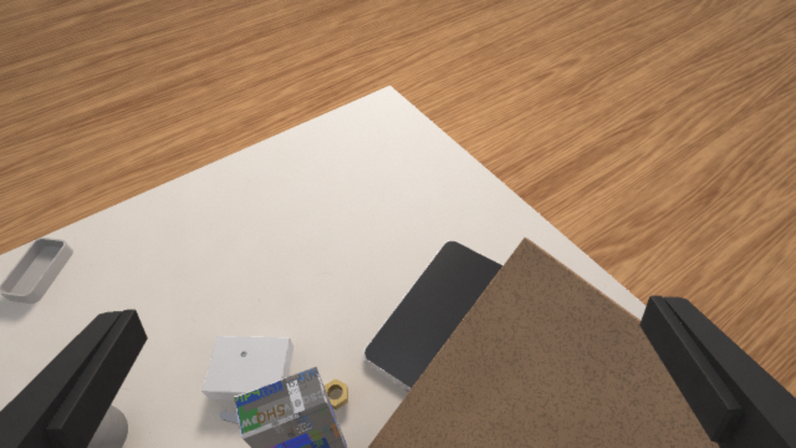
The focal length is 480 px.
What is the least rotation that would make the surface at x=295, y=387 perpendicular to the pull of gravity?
0°.
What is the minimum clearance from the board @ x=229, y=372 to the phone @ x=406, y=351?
6.2 centimeters.
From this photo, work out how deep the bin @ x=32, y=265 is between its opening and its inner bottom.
1.2 centimeters.
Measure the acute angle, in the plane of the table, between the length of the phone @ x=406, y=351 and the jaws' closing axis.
54°.
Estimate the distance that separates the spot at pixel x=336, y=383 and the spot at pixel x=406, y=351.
6.4 centimeters.
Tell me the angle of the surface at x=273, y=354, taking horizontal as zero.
0°.
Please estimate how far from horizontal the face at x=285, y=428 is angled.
90°.
